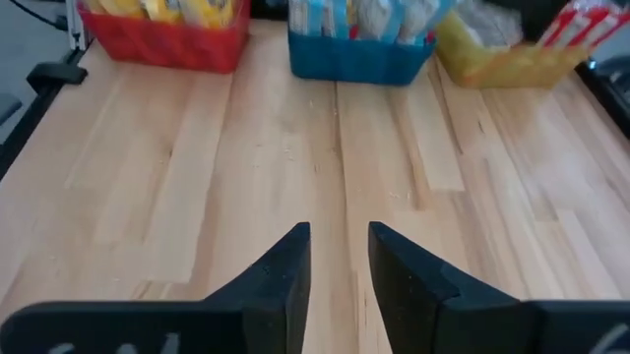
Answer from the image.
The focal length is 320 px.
> Which way should you move, and how far in each direction, so you point directly at the red tray located at (161,44), in inches? Reply in plain English.
The end effector points straight at the red tray located at (161,44) after shifting 8 in left and 3 in up.
> Which way in the onboard image, up or down, gets the tool pointing at the blue tray located at (359,57)? Reply in plain English.
From the wrist cam's viewpoint, getting the tool on the blue tray located at (359,57) means going up.
> What's the horizontal offset of the blue tray located at (359,57) from the tool tip in this view, in inches? Reply in plain English.
To be in line with the blue tray located at (359,57), the fingertips should slide 2 in right.
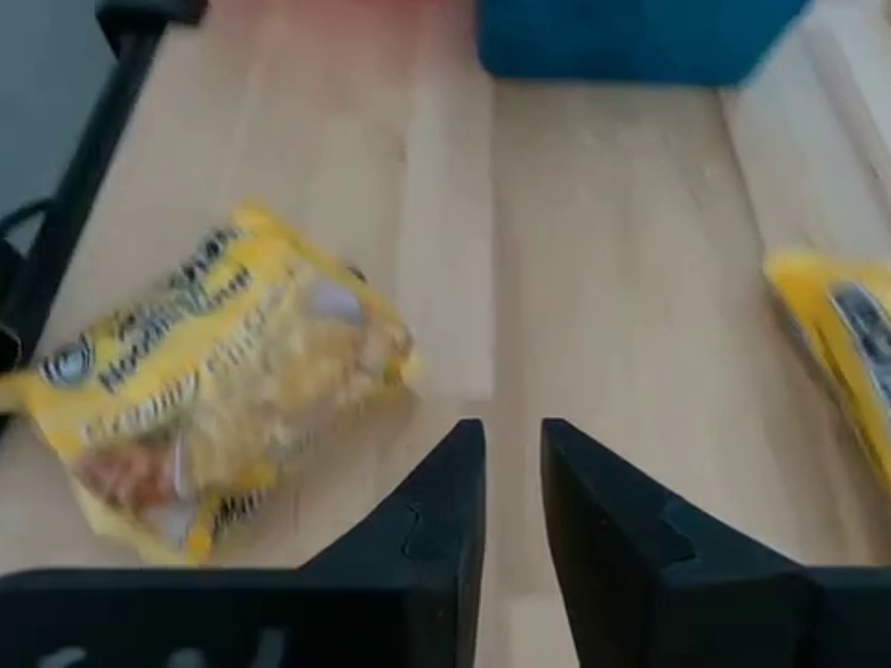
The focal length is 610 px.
> What's the horizontal offset of the yellow packet from the tool tip in this view, in inches? Reply in plain English.
To be in line with the yellow packet, the fingertips should slide 4 in left.
